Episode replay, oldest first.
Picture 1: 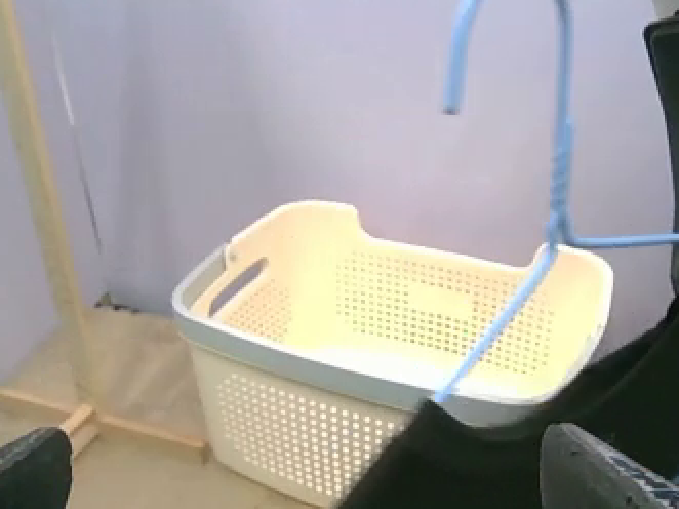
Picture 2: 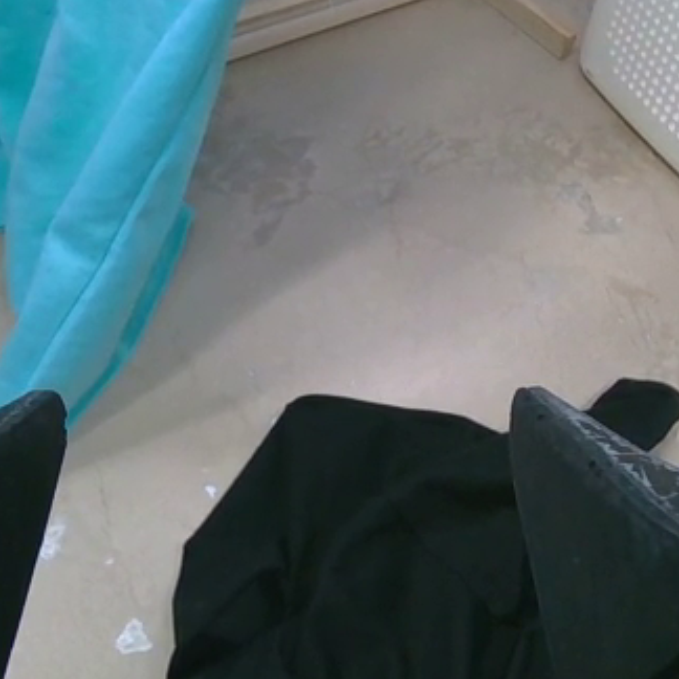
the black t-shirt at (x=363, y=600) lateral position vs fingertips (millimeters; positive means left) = -23
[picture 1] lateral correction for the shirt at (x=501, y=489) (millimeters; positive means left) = -69
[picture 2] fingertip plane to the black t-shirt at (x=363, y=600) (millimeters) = 56
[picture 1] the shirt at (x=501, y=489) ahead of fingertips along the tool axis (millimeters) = 75
